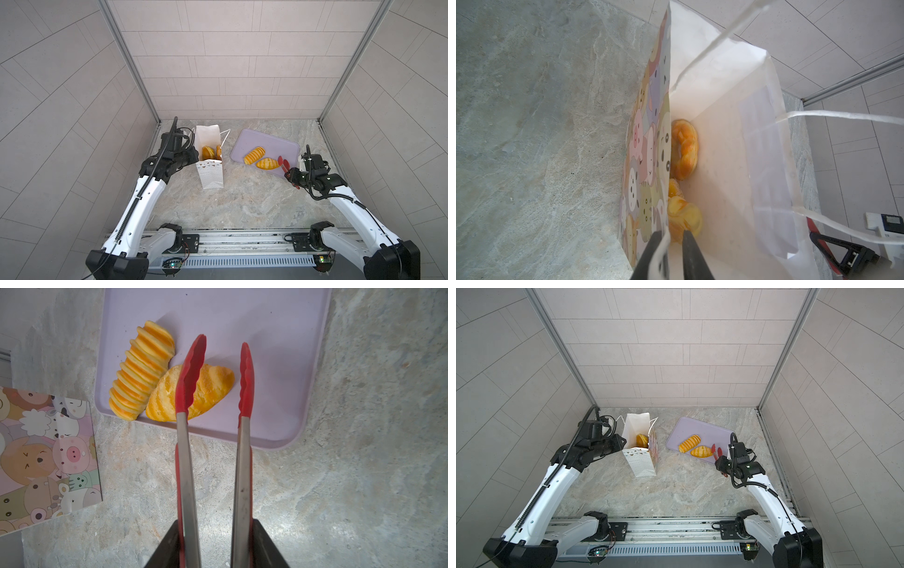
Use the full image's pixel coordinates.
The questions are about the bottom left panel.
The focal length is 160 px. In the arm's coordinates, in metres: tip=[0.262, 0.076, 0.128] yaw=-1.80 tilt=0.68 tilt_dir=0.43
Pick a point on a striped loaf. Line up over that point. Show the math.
Striped loaf: pixel (143, 370)
Where the gripper would land: (213, 529)
Offset right in the image ≈ -0.148 m
Offset up in the image ≈ 0.152 m
Image right, in the arm's axes = (cos(yaw), sin(yaw)) = (cos(-1.80), sin(-1.80)) = (-0.227, -0.974)
Image up, in the arm's axes = (-sin(yaw), cos(yaw)) = (0.974, -0.227)
Move = offset right · image right + offset up · image up = -0.148 · (-0.227, -0.974) + 0.152 · (0.974, -0.227) = (0.182, 0.110) m
New position = tip + move = (0.262, 0.076) + (0.182, 0.110) = (0.444, 0.186) m
Distance to move = √(0.182² + 0.110²) = 0.213 m
Already lined up (within 0.02 m)? 0.213 ≥ 0.02, so no
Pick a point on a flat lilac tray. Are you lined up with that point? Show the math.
Flat lilac tray: pixel (266, 324)
Where the gripper would land: (213, 529)
Offset right in the image ≈ 0.021 m
Offset up in the image ≈ 0.184 m
Image right, in the arm's axes = (cos(yaw), sin(yaw)) = (cos(-1.80), sin(-1.80)) = (-0.227, -0.974)
Image up, in the arm's axes = (-sin(yaw), cos(yaw)) = (0.974, -0.227)
Move = offset right · image right + offset up · image up = 0.021 · (-0.227, -0.974) + 0.184 · (0.974, -0.227) = (0.174, -0.062) m
New position = tip + move = (0.262, 0.076) + (0.174, -0.062) = (0.436, 0.014) m
Distance to move = √(0.174² + (-0.062)²) = 0.185 m
Lined up (within 0.02 m)? 0.185 ≥ 0.02, so no
